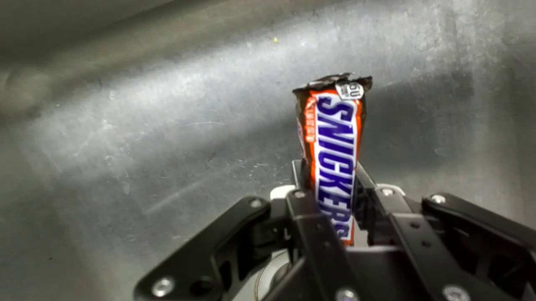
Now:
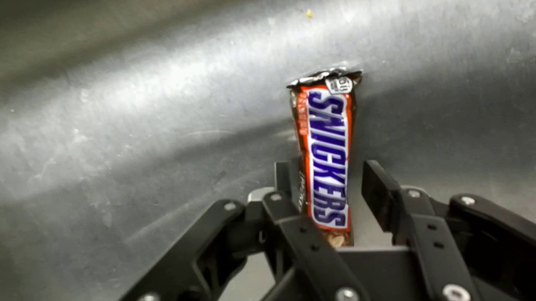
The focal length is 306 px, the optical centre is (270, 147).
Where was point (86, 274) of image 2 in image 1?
[109, 231]
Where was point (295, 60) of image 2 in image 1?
[266, 72]
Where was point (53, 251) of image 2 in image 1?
[84, 212]
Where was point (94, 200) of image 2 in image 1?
[117, 173]
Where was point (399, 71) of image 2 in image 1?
hidden
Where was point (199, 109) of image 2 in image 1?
[197, 106]
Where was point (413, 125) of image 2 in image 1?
hidden
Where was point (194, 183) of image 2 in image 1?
[192, 160]
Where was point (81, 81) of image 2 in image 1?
[110, 84]
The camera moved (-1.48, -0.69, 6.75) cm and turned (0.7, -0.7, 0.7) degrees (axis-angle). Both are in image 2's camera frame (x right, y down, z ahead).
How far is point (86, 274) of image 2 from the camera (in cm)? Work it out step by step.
Match in image 1: (109, 231)
Lens distortion: small
Corrected for the turn = (109, 231) rotated by (-0.7, 0.7, -0.7) degrees = (114, 236)
Parallax in y = 236 − 274 = -38 px
Pixels from centre = 236 − 147 = 89 px
Depth = (focal length × move down − pixels from centre × move ahead) / parallax = (306 × (-0.69) − 89 × 6.75) / (-38) = (-211.14 − 600.75) / (-38) = -811.89 / (-38) = 21.4 cm
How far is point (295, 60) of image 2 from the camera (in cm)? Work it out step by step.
Match in image 1: (266, 72)
Lens distortion: small
Corrected for the turn = (266, 72) rotated by (-0.7, 0.7, -0.7) degrees = (269, 76)
Parallax in x = 269 − 295 = -26 px
Pixels from centre = 269 − 270 = -1 px
Depth = (focal length × move right − pixels from centre × move ahead) / parallax = (306 × (-1.48) − (-1) × 6.75) / (-26) = (-452.88 − (-6.75)) / (-26) = -446.13 / (-26) = 17.2 cm
